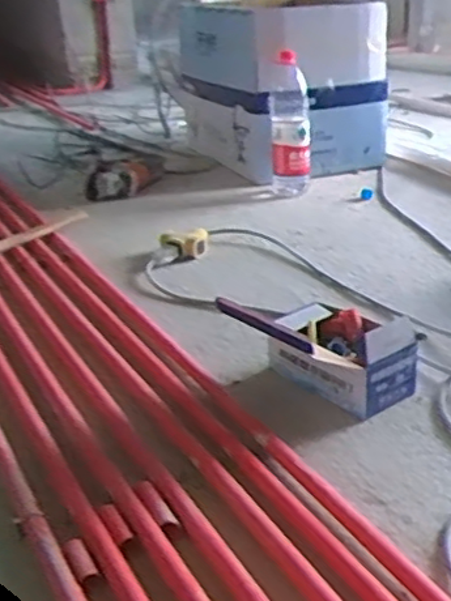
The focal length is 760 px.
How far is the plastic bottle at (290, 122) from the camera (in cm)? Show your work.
Edge pixels: (287, 48), (293, 196)
Real size ≈ 34.0 cm
Size in the image = √((293 - 287)² + (196 - 48)²) = 148 px
Depth = focal length × real size / size in the image = 760 × 34.0 / 148 = 174.6 cm
